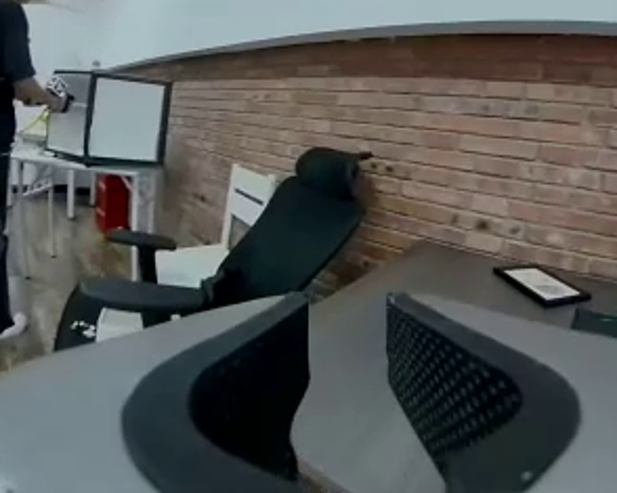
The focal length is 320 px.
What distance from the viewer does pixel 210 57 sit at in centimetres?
150.2

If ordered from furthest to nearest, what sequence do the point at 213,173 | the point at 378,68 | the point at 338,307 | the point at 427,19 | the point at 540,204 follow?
the point at 213,173 → the point at 378,68 → the point at 540,204 → the point at 427,19 → the point at 338,307

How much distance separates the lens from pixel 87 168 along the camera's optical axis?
136.3 centimetres

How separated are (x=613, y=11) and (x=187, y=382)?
0.944 metres

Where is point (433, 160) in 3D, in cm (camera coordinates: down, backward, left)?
(-25.1, -89.7, -38.2)

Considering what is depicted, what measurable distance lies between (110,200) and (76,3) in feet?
7.130

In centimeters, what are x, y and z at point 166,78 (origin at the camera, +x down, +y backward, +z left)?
(-105.1, -183.6, 97.8)

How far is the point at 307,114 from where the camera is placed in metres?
1.162

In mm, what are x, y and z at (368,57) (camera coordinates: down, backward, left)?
(-647, -948, -201)

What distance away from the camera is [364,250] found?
3.686 feet

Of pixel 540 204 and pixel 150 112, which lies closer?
pixel 540 204

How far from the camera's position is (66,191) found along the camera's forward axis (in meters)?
2.939

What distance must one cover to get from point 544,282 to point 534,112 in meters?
0.456

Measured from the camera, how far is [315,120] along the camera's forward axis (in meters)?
1.144

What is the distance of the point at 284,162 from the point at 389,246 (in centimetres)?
55.7

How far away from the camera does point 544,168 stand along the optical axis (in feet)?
2.312

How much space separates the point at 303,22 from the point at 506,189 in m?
0.894

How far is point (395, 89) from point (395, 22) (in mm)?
229

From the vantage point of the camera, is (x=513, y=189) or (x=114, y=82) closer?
(x=513, y=189)

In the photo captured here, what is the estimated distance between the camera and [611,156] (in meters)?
0.584

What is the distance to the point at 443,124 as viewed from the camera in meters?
0.848

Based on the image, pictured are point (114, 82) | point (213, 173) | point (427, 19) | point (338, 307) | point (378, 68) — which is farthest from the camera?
point (213, 173)

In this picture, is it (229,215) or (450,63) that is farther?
(229,215)
